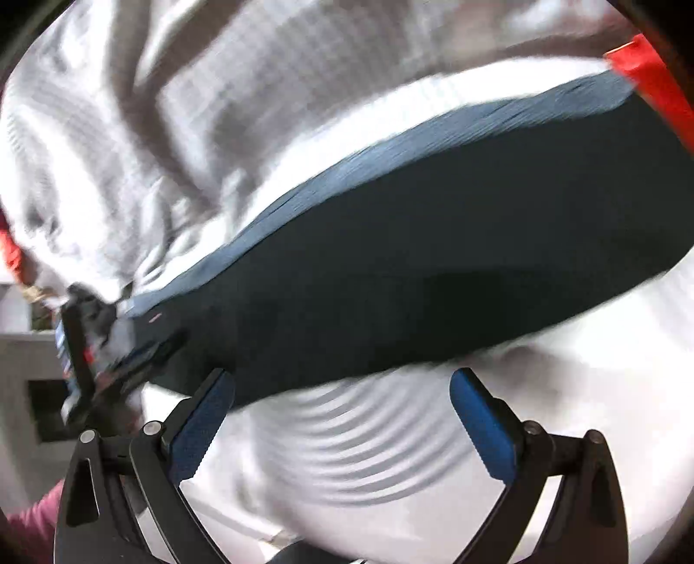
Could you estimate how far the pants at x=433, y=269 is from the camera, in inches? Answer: 5.7 inches.
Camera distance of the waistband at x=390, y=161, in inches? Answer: 6.6 inches.
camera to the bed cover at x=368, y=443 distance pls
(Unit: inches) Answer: 5.9 inches.
